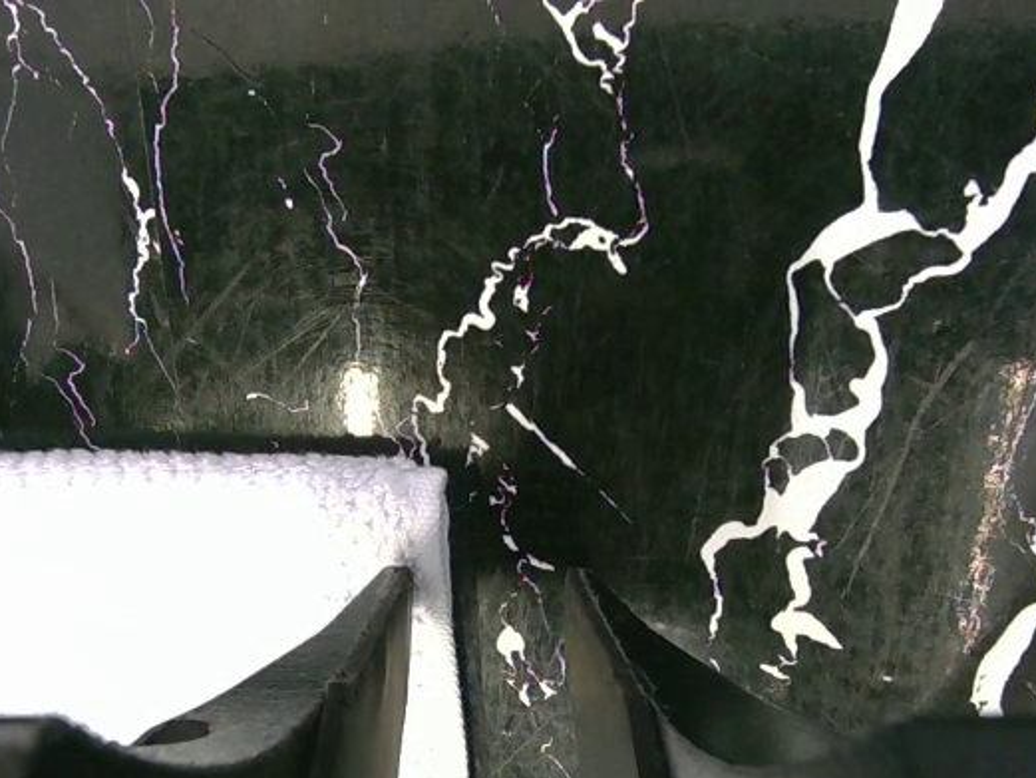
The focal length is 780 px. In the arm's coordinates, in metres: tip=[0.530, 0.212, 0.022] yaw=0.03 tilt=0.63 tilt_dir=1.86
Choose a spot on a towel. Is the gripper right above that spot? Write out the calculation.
Towel: at (104, 587)
Going straight down, the gripper lands at: (493, 572)
Gap right in the picture ≈ -0.085 m
Gap up in the picture ≈ -0.006 m
Picture right, in the arm's axes = (cos(yaw), sin(yaw)) = (cos(0.03), sin(0.03)) = (1.000, 0.030)
Picture up, in the arm's axes = (-sin(yaw), cos(yaw)) = (-0.030, 1.000)
Move = gap right · picture right + gap up · picture up = -0.085 · (1.000, 0.030) + (-0.006) · (-0.030, 1.000) = (-0.085, -0.009) m
Goal = tip + move = (0.530, 0.212) + (-0.085, -0.009) = (0.445, 0.203) m
Length of the move = √((-0.085)² + (-0.009)²) = 0.085 m
Lined up (within 0.02 m)? 0.085 ≥ 0.02, so no
